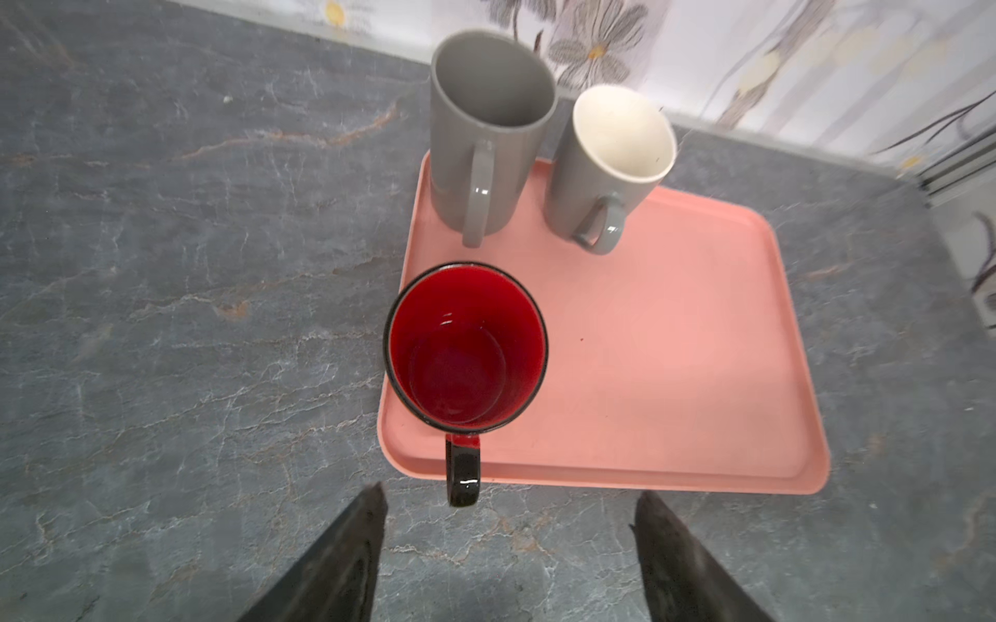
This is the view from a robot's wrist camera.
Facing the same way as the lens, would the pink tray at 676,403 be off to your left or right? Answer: right
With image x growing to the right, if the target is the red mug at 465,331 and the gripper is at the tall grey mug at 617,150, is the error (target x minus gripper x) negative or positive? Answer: negative
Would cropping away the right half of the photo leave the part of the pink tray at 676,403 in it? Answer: no
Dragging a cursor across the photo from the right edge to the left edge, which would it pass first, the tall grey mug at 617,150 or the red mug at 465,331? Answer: the tall grey mug
